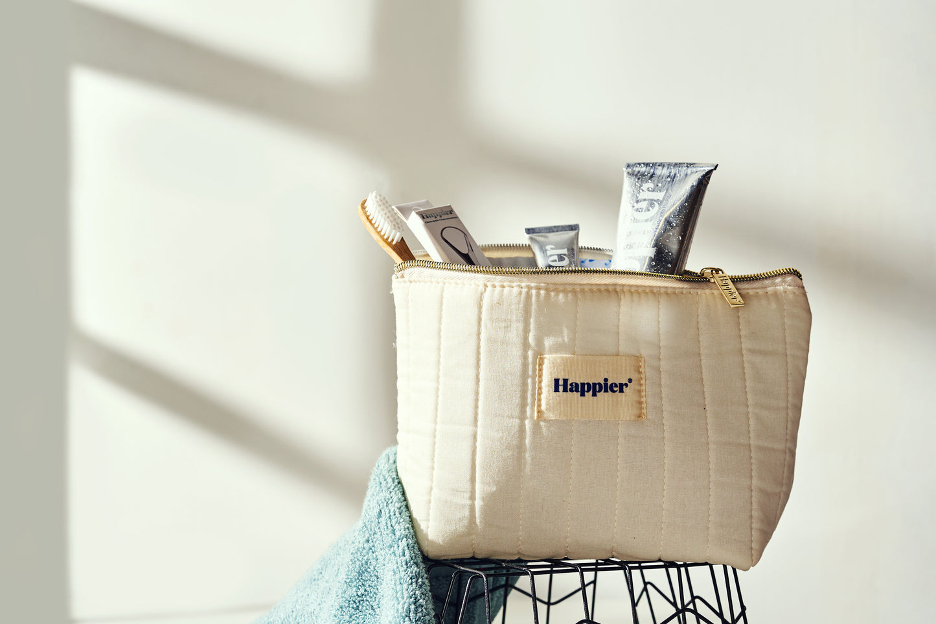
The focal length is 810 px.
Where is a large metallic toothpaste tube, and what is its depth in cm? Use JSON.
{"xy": [659, 214], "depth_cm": 45.4}
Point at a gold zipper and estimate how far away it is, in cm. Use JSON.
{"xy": [542, 271], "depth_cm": 43.1}
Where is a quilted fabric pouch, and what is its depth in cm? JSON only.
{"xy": [595, 409], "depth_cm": 42.3}
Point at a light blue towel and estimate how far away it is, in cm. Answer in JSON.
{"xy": [374, 571], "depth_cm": 45.1}
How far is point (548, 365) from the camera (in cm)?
42.4
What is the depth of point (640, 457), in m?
0.425
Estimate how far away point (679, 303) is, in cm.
43.0
